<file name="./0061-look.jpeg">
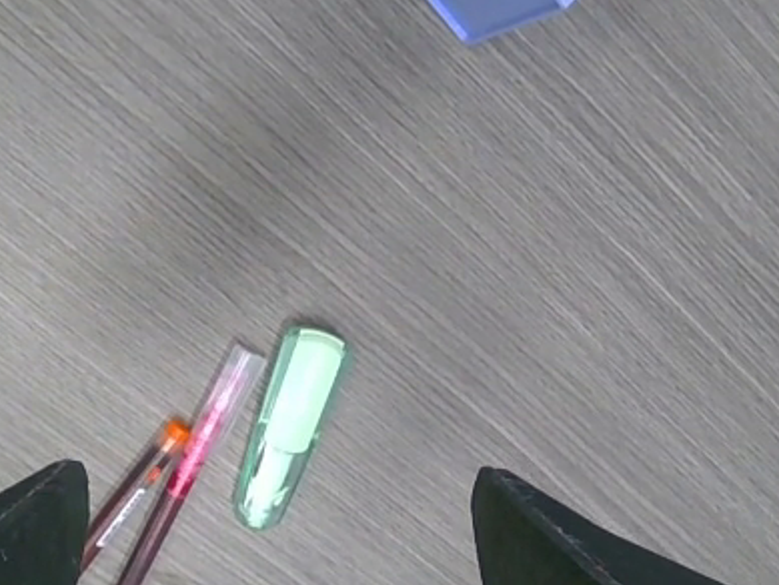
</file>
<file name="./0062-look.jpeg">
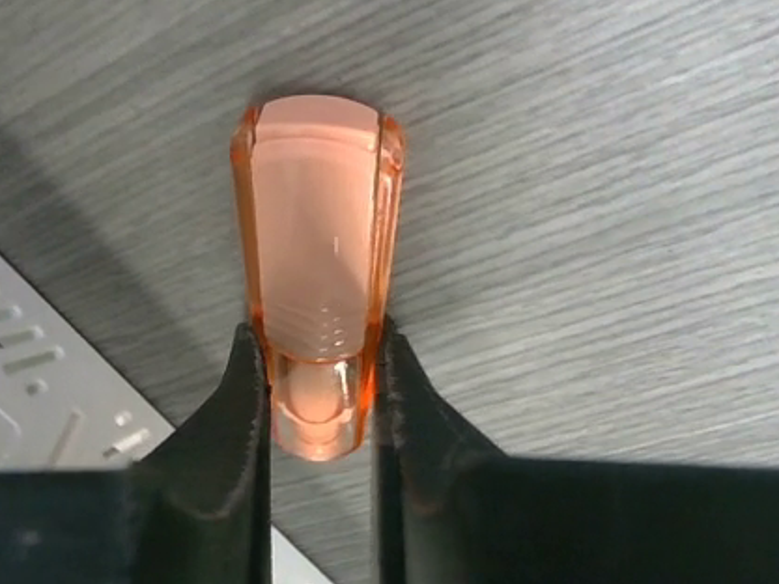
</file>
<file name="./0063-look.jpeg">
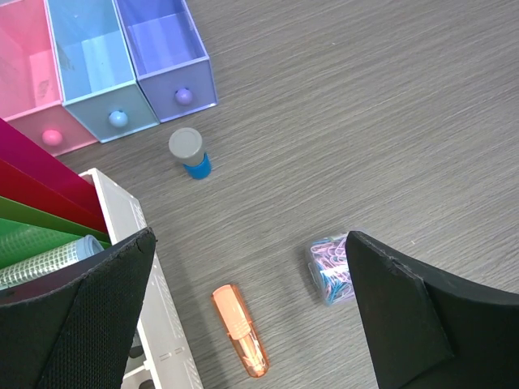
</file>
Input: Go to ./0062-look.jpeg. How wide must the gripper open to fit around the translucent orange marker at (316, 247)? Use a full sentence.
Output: The physical width of the translucent orange marker at (316, 247) comes out to 2.5 centimetres.
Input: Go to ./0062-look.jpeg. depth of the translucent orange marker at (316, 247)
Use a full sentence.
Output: From the lens, the translucent orange marker at (316, 247) is about 12.1 centimetres away.
